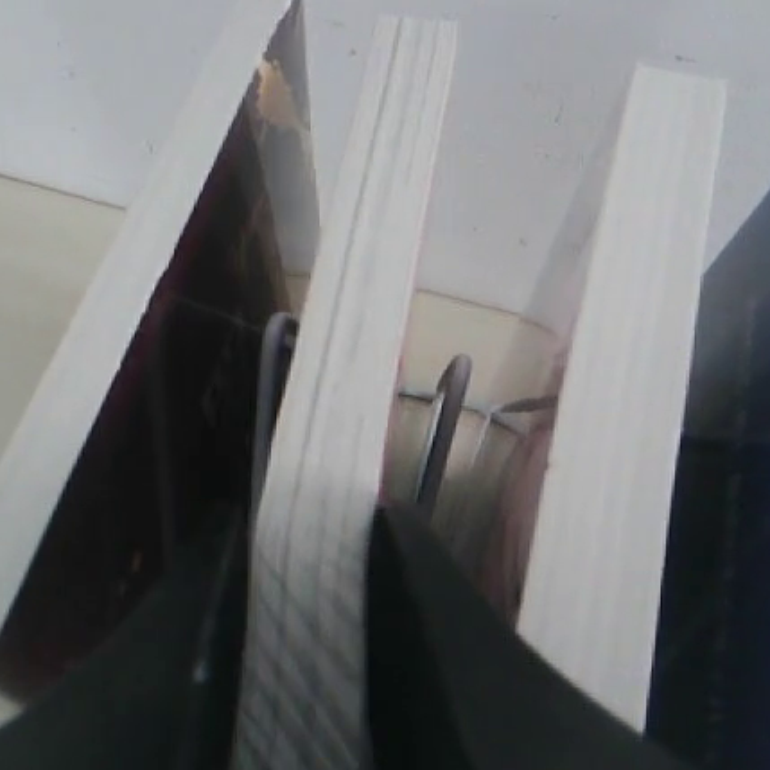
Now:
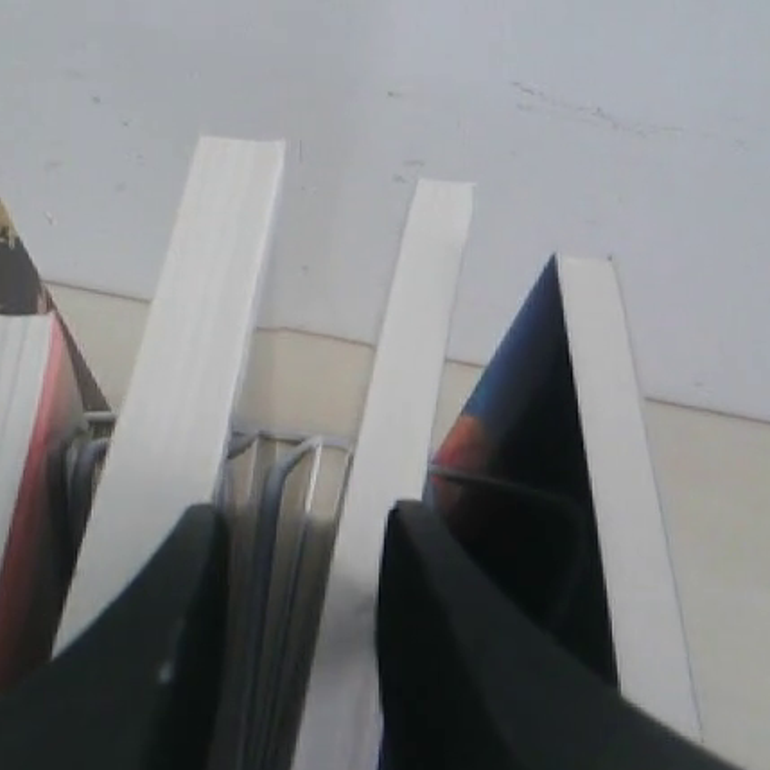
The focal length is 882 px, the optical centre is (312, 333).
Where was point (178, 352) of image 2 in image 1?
[613, 255]
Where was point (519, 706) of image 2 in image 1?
on the gripper
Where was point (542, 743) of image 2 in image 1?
on the gripper
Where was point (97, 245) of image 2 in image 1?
hidden
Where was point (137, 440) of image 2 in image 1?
[588, 335]
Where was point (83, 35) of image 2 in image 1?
out of view
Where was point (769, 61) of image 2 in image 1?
out of view
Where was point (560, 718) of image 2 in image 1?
on the gripper
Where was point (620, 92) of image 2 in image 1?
out of view
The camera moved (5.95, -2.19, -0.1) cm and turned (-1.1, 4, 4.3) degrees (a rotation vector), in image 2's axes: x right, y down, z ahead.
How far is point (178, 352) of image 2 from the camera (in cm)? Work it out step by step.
In image 1: (613, 255)
Lens distortion: small
With the camera's turn undone = (613, 255) rotated by (1.1, -4, -4.3) degrees = (539, 220)
Shift in x = 539 - 178 = 361 px
Pixels from centre = 539 - 312 = 227 px
Depth = (focal length * move right - pixels from centre * move ahead) / shift = (882 * 5.95 - 227 * (-0.1)) / 361 = (5247.9 - (-22.7)) / 361 = 5270.6 / 361 = 14.6 cm
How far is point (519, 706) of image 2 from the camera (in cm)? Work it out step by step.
In image 1: it moves with the camera, so can't triangulate
Depth by eye: about 7.3 cm
